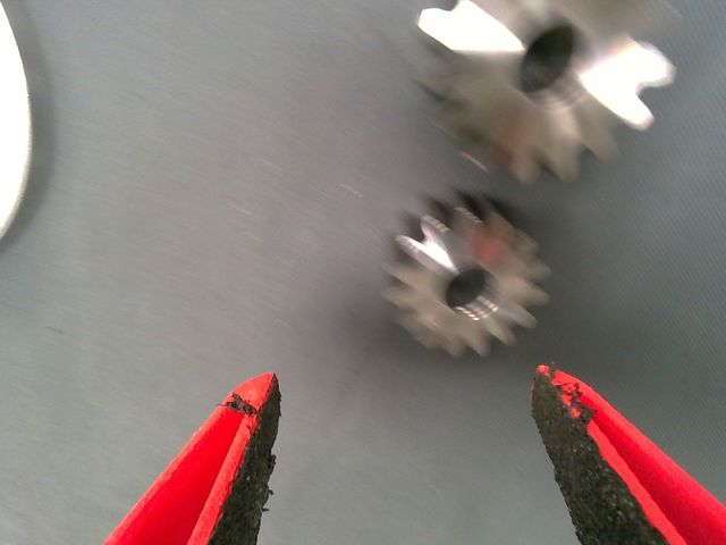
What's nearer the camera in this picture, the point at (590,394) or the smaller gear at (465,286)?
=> point at (590,394)
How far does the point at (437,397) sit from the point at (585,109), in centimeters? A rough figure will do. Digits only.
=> 11
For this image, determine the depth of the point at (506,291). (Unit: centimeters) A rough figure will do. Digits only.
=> 11
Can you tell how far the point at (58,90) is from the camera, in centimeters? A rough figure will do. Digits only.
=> 11
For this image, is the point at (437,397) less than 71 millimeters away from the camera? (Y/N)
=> N.
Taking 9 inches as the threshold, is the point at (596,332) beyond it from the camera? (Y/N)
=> N.
